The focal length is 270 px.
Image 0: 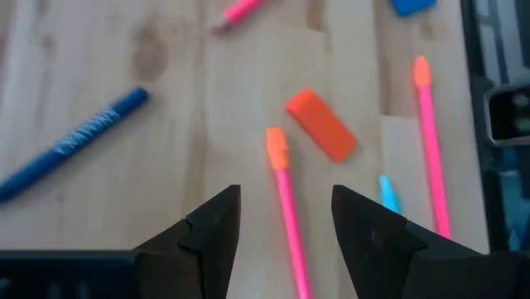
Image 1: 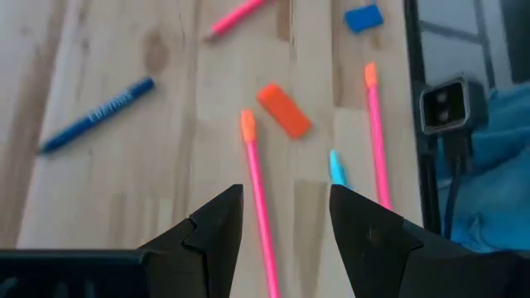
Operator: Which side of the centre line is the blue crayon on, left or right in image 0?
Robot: left
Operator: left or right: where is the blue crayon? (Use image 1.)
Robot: left
